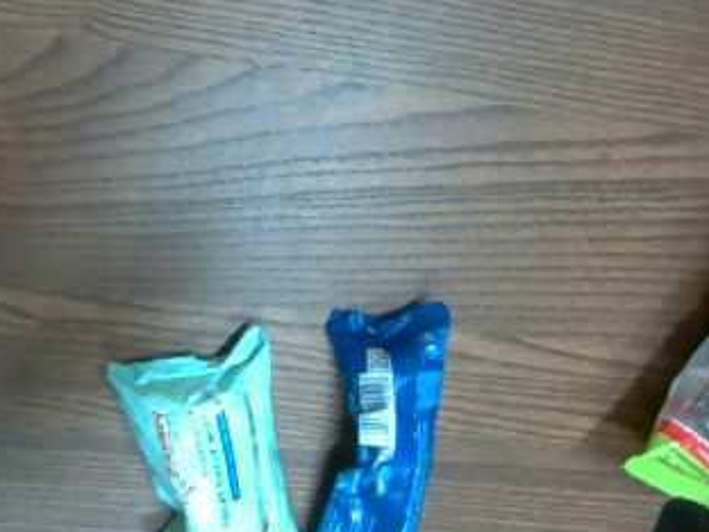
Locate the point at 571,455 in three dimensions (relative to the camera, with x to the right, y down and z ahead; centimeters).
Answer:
(11.9, 10.6, 43.2)

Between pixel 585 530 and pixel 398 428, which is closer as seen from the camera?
pixel 398 428

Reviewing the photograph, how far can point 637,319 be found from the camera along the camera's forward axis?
17.04 inches

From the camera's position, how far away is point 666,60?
419 mm

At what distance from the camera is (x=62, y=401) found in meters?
0.349

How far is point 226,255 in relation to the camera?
0.364 m

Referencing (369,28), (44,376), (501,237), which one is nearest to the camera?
(44,376)

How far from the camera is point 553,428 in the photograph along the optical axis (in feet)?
1.398

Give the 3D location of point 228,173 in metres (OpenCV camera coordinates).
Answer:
(-0.063, -0.045, 0.360)

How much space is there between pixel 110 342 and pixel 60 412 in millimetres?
43

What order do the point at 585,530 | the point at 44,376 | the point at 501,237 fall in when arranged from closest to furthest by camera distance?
the point at 44,376 < the point at 501,237 < the point at 585,530

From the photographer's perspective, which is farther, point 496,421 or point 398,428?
point 496,421

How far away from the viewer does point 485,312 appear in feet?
1.334

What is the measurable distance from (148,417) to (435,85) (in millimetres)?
217

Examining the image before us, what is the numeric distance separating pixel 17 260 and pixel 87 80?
0.092 metres

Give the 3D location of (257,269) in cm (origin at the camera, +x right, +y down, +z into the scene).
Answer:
(-4.9, 0.2, 37.0)

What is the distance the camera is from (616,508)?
0.444 metres

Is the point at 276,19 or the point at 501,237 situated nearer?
the point at 276,19

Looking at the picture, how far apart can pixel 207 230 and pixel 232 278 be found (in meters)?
0.027

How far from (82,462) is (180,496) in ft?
0.201

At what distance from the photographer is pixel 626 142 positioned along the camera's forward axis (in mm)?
418

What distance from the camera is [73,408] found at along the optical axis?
35.1cm

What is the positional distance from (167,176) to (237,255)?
5.2cm
